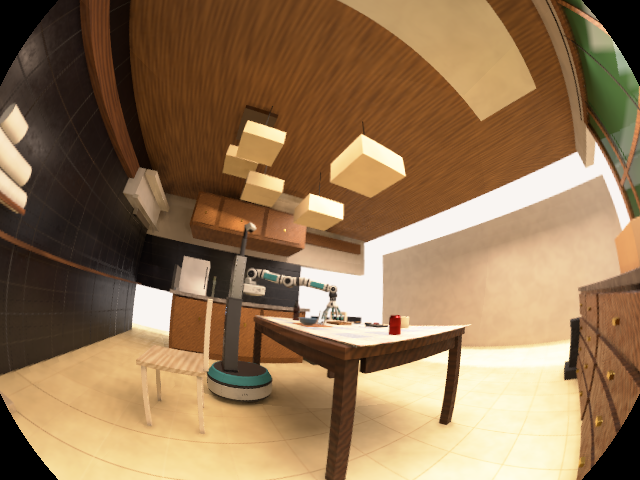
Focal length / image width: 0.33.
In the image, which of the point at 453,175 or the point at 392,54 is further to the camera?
the point at 453,175

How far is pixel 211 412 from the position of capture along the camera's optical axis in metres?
1.050

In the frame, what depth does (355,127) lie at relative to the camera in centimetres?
202.0

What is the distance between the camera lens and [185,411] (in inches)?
37.10

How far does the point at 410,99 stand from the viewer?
61.83 inches

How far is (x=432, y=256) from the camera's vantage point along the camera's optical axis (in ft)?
16.358

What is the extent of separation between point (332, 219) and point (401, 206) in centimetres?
176.5

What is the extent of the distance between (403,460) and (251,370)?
1440mm

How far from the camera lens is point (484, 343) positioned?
10.325ft

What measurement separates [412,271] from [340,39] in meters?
5.532

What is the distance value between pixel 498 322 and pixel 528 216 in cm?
221.9

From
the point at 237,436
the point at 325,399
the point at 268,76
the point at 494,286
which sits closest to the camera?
the point at 237,436

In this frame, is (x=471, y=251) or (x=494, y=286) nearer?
(x=494, y=286)

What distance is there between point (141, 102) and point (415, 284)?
6568 mm

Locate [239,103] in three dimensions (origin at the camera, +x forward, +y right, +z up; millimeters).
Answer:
(1724, -801, 1357)

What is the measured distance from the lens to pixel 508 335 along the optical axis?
8.946 ft

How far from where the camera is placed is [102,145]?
1135 millimetres

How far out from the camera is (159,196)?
261.2cm

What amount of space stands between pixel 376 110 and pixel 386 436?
8.794 ft

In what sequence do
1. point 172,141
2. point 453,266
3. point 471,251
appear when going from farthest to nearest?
point 453,266 → point 471,251 → point 172,141

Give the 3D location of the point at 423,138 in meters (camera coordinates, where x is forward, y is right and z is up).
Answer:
(2.019, 1.160, 1.137)

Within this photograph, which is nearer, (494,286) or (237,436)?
(237,436)

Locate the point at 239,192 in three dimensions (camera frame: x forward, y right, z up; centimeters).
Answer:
(342.9, -137.9, 81.4)
